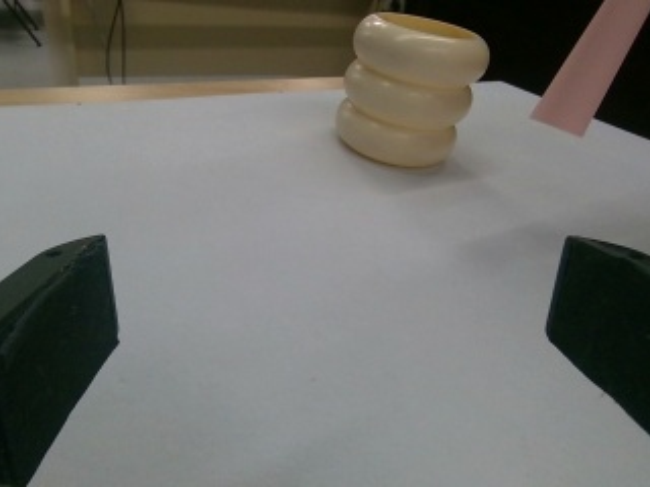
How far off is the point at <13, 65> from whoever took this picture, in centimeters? 219.8 cm
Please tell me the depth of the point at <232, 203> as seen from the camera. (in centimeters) 27.2 cm
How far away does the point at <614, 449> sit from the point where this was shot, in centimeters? 18.6 cm
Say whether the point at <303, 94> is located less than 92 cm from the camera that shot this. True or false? true
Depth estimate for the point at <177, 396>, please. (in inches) 6.3 in
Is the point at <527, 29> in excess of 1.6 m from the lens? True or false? false
